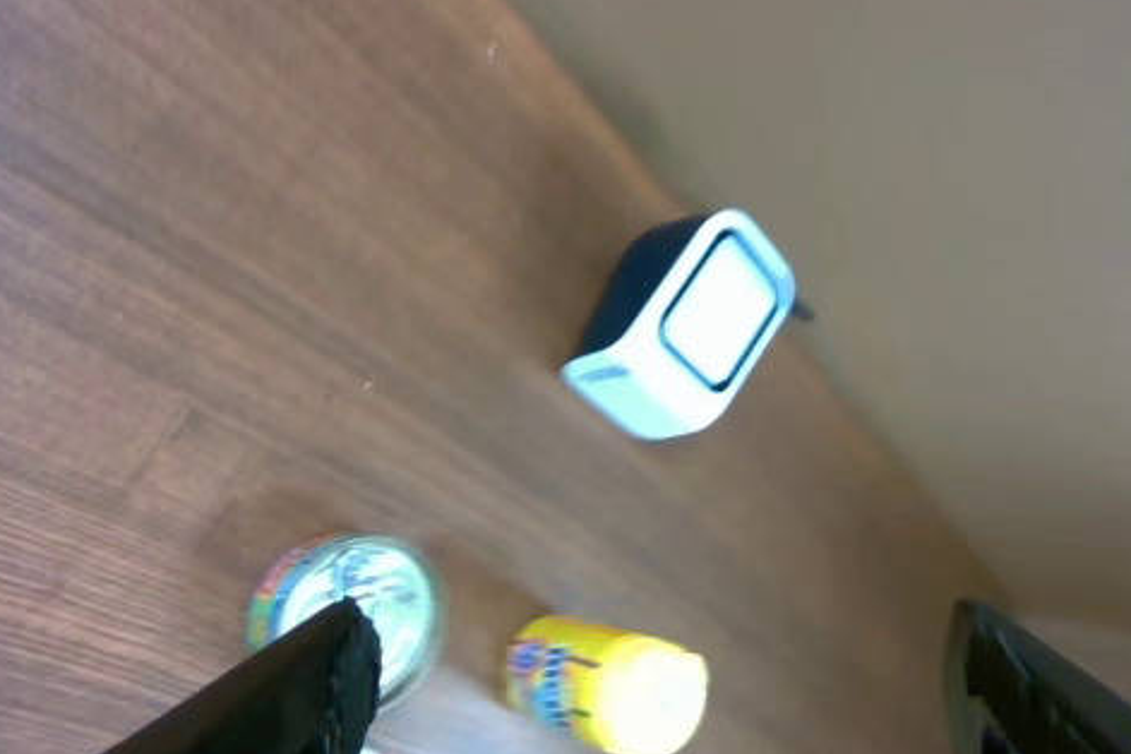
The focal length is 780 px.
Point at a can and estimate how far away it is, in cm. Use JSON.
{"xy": [603, 680], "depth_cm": 36.1}
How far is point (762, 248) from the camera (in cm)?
46.4
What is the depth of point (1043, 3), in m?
0.361
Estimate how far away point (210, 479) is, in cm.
31.8
